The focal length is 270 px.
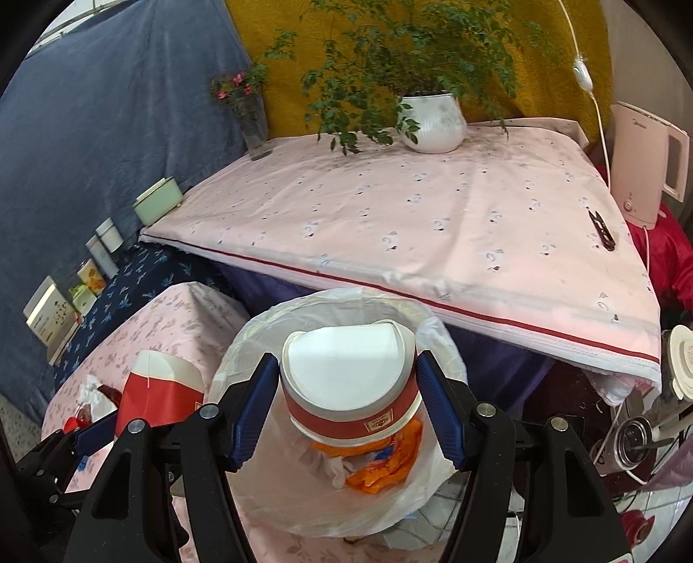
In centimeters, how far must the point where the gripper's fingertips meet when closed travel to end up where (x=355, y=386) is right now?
3.2

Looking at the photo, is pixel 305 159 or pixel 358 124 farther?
pixel 305 159

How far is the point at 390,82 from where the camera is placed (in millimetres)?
469

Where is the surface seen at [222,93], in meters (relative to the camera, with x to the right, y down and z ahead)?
(-0.471, -0.743, 0.725)

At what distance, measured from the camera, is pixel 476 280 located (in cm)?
23.8

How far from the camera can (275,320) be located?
0.309 meters

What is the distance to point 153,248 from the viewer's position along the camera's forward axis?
2.646 feet

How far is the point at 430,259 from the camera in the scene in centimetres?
27.5

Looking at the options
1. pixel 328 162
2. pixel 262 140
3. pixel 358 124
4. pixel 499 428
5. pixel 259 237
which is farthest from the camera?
pixel 262 140

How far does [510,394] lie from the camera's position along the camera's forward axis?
492 millimetres

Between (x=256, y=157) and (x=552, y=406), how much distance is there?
124.4 centimetres

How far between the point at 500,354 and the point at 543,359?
110mm

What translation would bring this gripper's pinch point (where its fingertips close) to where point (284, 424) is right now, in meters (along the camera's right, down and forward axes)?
(-0.089, 0.147, 0.202)

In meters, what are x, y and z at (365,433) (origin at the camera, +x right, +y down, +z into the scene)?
(0.008, 0.064, 0.109)

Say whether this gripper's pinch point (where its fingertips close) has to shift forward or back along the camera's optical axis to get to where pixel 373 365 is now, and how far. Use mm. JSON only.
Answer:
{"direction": "back", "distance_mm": 29}

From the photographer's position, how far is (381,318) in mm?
300

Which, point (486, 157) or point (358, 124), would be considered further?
point (358, 124)

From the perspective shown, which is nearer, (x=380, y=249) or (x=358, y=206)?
(x=380, y=249)

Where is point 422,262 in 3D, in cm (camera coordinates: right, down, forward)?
(7.9, -3.1, 27.6)

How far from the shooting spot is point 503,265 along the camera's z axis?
0.242 meters

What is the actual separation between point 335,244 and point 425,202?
0.491 feet

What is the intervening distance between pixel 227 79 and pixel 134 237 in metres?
0.743

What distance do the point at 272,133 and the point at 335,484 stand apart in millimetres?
1278

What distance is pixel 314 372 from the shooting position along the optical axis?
99mm

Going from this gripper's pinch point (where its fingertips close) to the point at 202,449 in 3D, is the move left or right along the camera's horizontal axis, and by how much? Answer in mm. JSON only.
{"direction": "left", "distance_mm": 40}

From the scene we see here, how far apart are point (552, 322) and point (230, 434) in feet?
0.805

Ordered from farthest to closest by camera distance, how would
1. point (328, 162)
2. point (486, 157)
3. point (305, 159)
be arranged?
point (305, 159)
point (328, 162)
point (486, 157)
